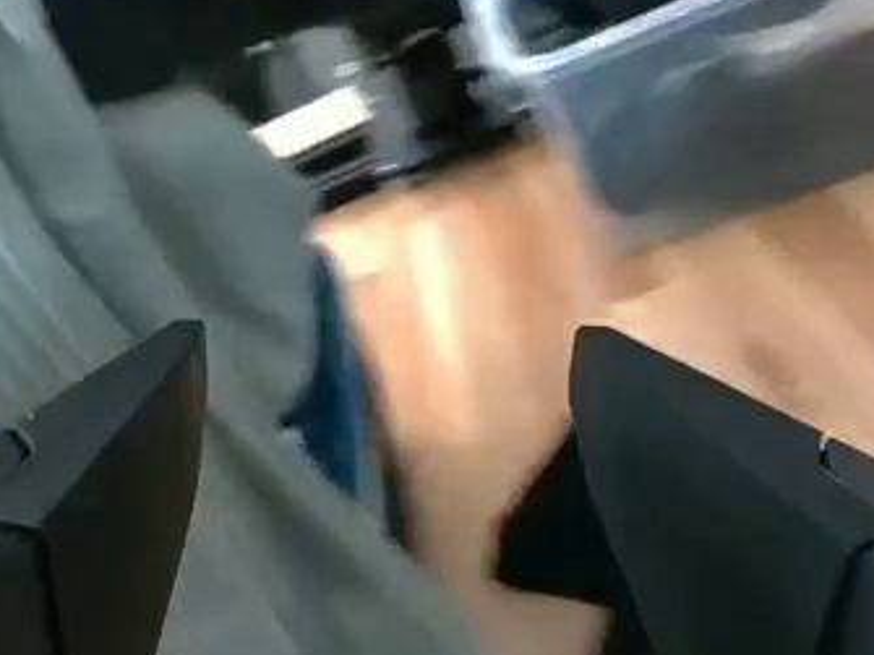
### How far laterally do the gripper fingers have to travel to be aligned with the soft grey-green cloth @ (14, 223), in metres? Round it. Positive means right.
-0.06

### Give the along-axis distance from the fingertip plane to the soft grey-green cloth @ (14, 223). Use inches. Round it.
1

